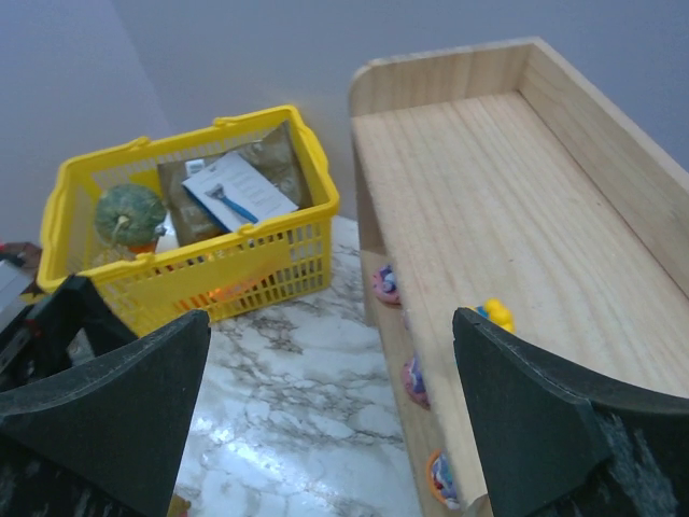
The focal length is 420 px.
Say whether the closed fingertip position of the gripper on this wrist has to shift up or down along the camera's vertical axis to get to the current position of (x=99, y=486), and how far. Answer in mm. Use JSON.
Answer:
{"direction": "down", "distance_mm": 25}

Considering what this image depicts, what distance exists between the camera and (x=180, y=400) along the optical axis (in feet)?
0.398

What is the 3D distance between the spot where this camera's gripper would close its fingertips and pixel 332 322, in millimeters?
649

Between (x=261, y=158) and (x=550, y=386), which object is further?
(x=261, y=158)

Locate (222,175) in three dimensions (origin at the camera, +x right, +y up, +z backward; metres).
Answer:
(-0.226, 0.154, -0.761)

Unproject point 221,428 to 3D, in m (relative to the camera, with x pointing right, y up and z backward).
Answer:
(-0.203, -0.270, -0.678)

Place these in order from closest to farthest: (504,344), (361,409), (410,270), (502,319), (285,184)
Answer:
1. (504,344)
2. (502,319)
3. (410,270)
4. (361,409)
5. (285,184)

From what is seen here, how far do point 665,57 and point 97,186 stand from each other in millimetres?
916

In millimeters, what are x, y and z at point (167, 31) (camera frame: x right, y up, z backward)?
(-365, 463, -847)

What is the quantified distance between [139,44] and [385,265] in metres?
0.773

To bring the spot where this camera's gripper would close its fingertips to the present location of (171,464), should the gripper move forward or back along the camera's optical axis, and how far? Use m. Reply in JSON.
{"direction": "back", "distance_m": 0.034}

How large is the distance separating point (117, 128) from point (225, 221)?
44.0 cm

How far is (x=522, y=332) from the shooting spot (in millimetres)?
273

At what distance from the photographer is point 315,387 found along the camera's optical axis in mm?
712

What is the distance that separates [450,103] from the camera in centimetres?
45.1

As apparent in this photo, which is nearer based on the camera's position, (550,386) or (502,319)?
(550,386)

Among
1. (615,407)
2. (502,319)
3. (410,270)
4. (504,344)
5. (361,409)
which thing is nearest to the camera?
(615,407)

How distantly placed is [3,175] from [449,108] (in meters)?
0.797

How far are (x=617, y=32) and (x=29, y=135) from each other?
0.955m

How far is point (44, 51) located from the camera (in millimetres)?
757

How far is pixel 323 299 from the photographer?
82.4 cm

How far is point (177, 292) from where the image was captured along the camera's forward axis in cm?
69.0

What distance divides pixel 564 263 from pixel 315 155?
1.657ft

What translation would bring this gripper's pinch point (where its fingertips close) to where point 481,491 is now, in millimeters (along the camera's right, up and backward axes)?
(76, -100, -68)

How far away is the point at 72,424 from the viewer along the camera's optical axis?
0.074 metres

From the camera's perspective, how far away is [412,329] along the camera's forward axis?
0.928ft

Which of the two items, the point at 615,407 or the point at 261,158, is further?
the point at 261,158
